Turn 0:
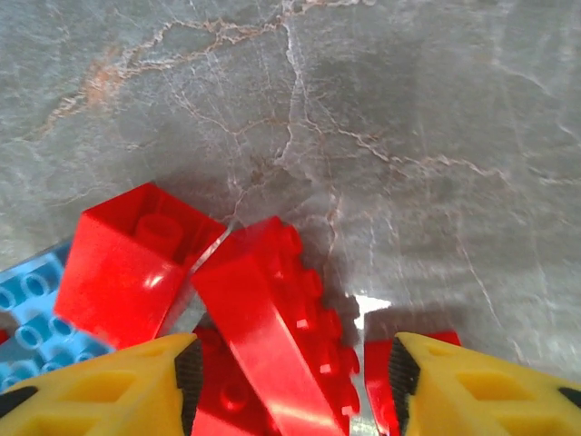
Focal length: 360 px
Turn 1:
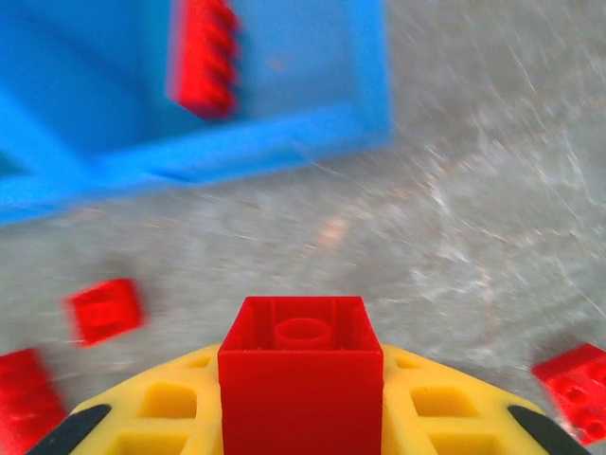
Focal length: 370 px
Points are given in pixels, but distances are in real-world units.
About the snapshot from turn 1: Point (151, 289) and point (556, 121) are 24.9 centimetres apart.
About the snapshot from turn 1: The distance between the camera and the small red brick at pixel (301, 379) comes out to 6.6 centimetres.
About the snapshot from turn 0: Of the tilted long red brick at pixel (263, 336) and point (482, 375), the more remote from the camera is the tilted long red brick at pixel (263, 336).
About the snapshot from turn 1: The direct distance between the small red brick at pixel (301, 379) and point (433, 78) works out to 19.1 centimetres.
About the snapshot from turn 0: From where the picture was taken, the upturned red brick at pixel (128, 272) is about 9.6 centimetres away.
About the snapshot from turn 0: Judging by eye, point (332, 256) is 11.8 centimetres from the camera.
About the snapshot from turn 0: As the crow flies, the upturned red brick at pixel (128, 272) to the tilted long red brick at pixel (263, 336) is 4.0 centimetres.
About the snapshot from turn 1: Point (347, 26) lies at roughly 21.1 centimetres from the camera.
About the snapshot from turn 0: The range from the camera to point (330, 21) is 9.5 centimetres.
